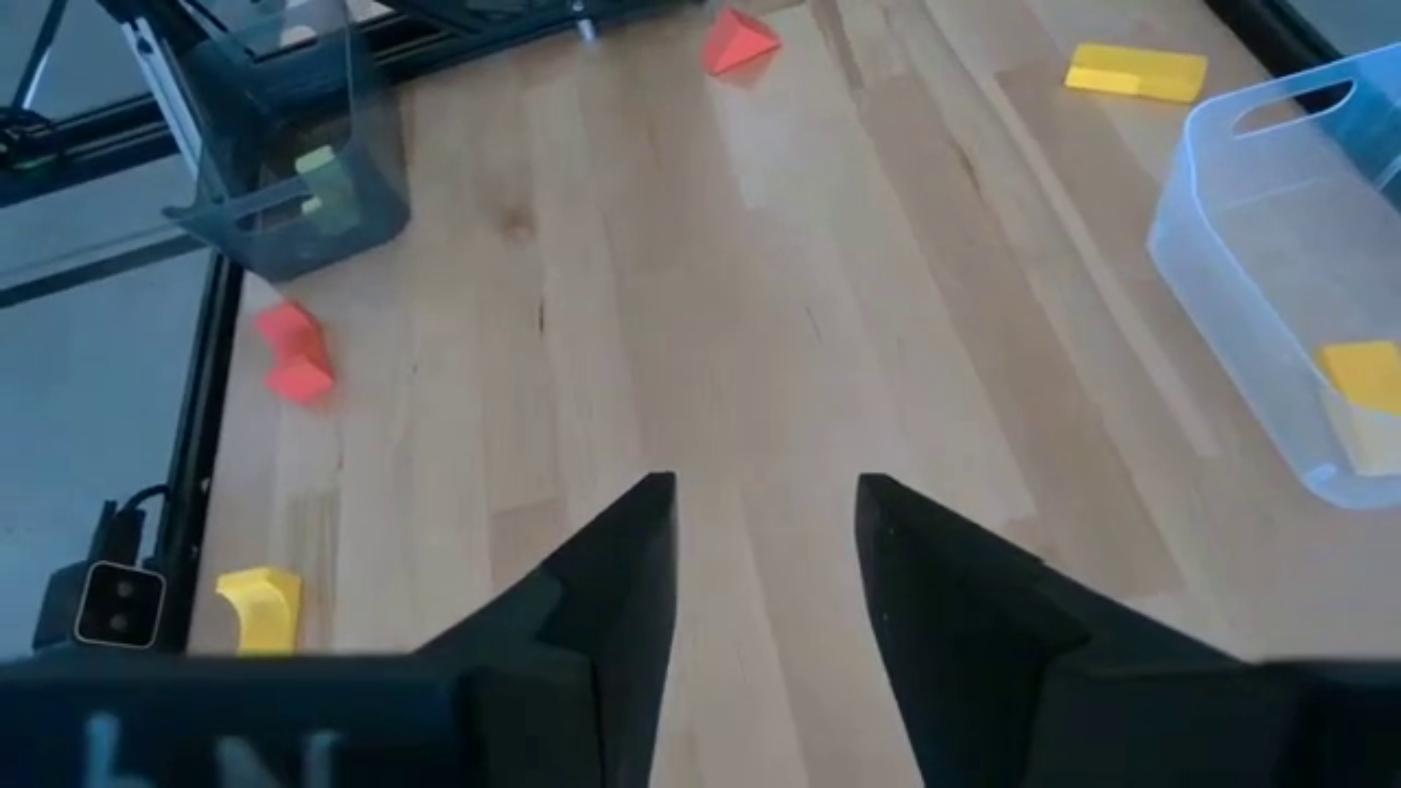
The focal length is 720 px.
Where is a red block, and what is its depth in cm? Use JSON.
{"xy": [298, 379], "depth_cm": 45.0}
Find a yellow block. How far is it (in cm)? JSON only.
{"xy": [1110, 68], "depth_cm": 44.6}
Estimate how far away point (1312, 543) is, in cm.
31.8
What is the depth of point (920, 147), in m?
0.464
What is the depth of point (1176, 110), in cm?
43.9
